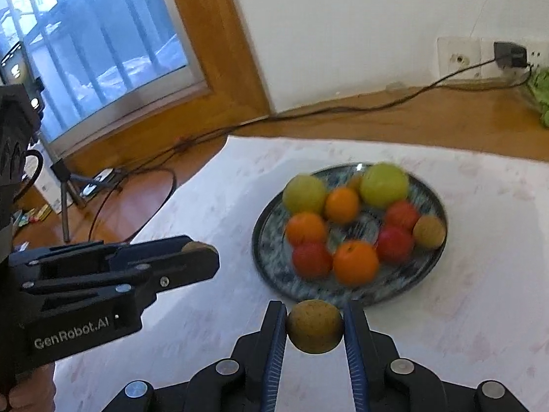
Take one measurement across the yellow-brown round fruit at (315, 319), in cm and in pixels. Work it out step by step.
Actual size ≈ 2.2 cm
Edges: (315, 299), (315, 354)
Size in the image = 354 − 299 = 55 px
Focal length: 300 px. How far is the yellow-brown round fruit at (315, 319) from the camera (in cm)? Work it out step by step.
Distance from the camera = focal length × actual size ÷ size in the image = 300 × 2.2 ÷ 55 = 12.0 cm
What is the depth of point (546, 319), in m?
0.17
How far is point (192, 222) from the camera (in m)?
0.35
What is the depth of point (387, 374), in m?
0.07
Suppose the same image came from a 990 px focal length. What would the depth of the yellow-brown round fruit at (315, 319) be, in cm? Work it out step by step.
Distance from the camera = focal length × actual size ÷ size in the image = 990 × 2.2 ÷ 55 = 39.6 cm
